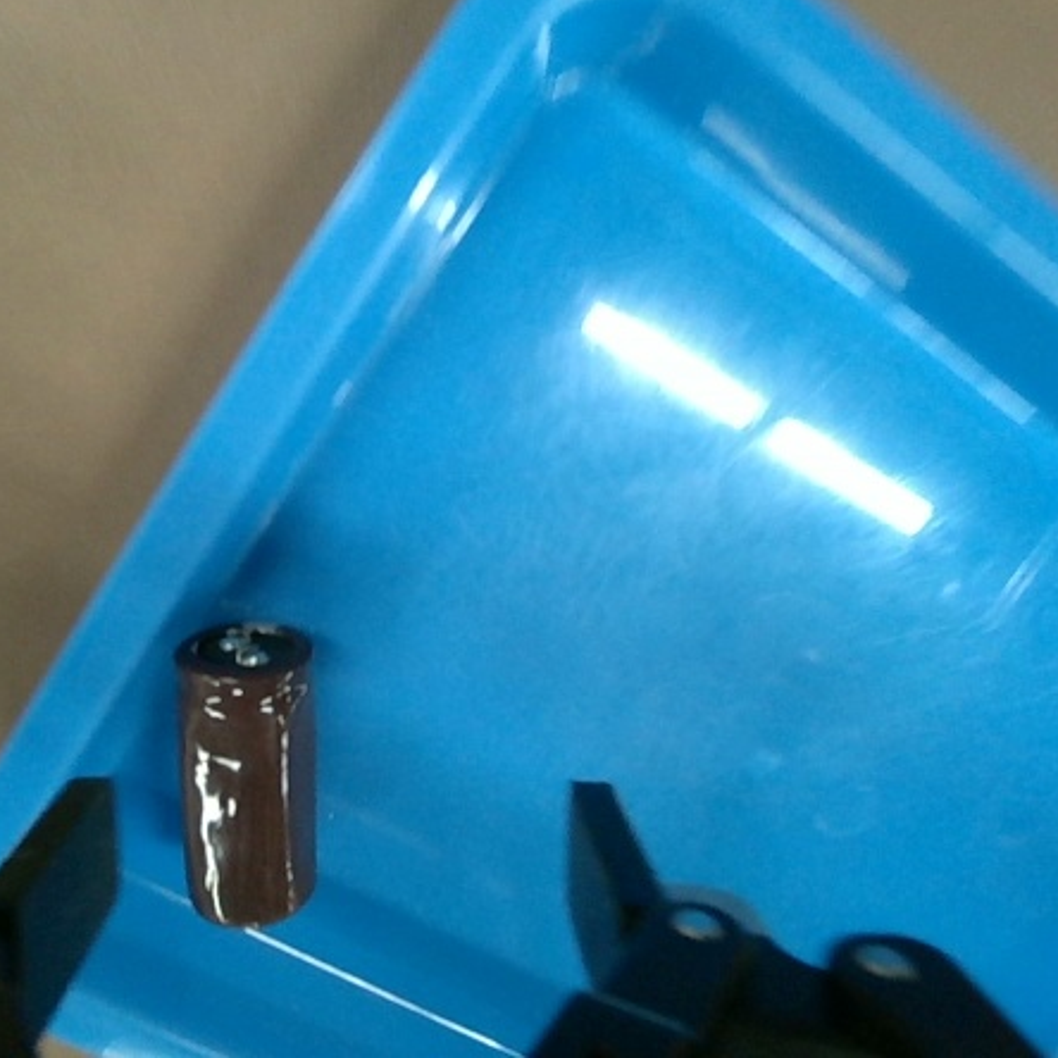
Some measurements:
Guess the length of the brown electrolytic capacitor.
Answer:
59 millimeters
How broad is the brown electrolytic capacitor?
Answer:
26 millimeters
